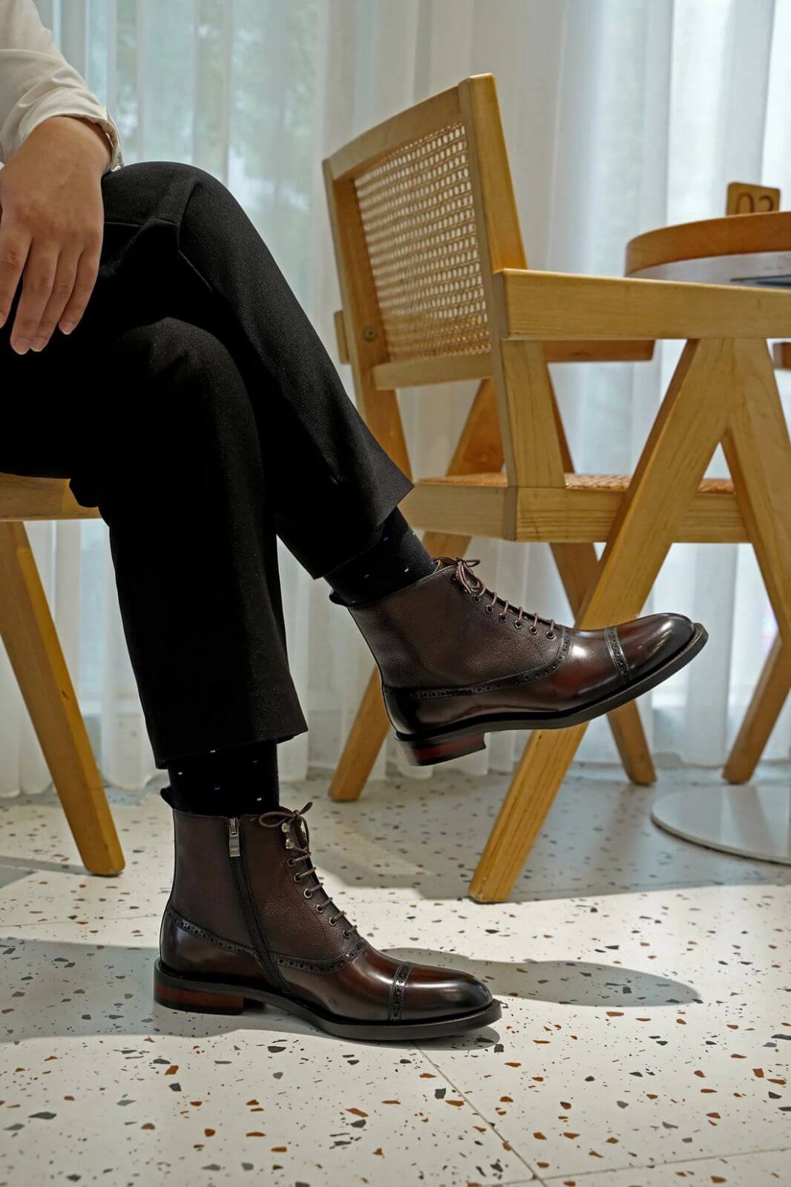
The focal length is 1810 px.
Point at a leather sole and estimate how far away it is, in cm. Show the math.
Location: (326, 1022)
Edges: (154, 989), (496, 1020)
Size in the image = sqrt((496 - 154)^2 + (1020 - 989)^2) = 343 px
True size ≈ 29.4 cm
Depth = focal length * true size / size in the image = 1810 * 29.4 / 343 = 155.1 cm
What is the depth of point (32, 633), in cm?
192.5
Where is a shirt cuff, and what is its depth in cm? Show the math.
Location: (79, 112)
Edges: (35, 104), (120, 138)
Size in the image = sqrt((120 - 35)^2 + (138 - 104)^2) = 92 px
True size ≈ 7.9 cm
Depth = focal length * true size / size in the image = 1810 * 7.9 / 92 = 155.4 cm
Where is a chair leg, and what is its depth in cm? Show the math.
Location: (622, 583)
Edges: (484, 901), (722, 346)
Size in the image = sqrt((722 - 484)^2 + (901 - 346)^2) = 604 px
True size ≈ 62.2 cm
Depth = focal length * true size / size in the image = 1810 * 62.2 / 604 = 186.4 cm
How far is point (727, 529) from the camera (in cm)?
192.4
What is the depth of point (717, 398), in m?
1.87
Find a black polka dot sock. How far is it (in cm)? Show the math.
Location: (225, 781)
Edges: (170, 788), (277, 774)
Size in the image = sqrt((277 - 170)^2 + (788 - 774)^2) = 108 px
True size ≈ 9.0 cm
Depth = focal length * true size / size in the image = 1810 * 9.0 / 108 = 150.8 cm
